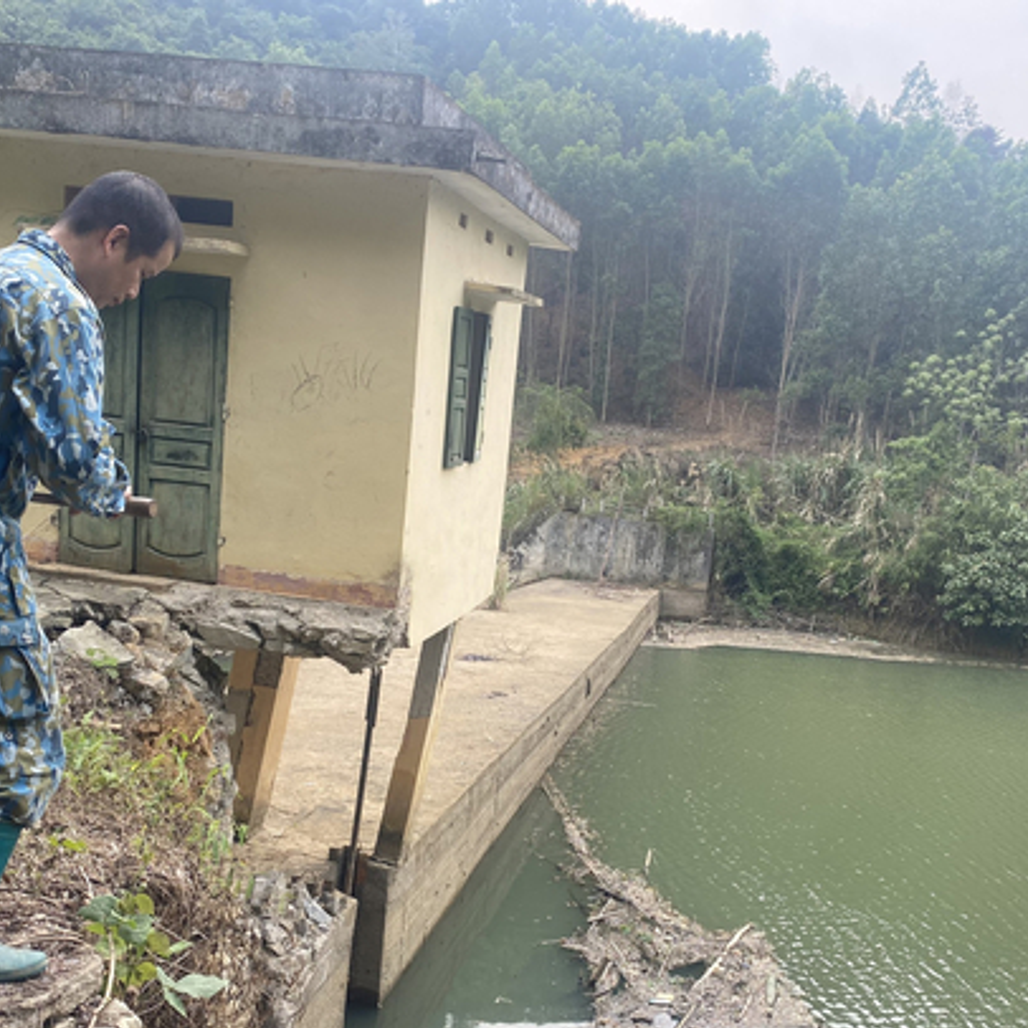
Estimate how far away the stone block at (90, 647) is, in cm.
564.1
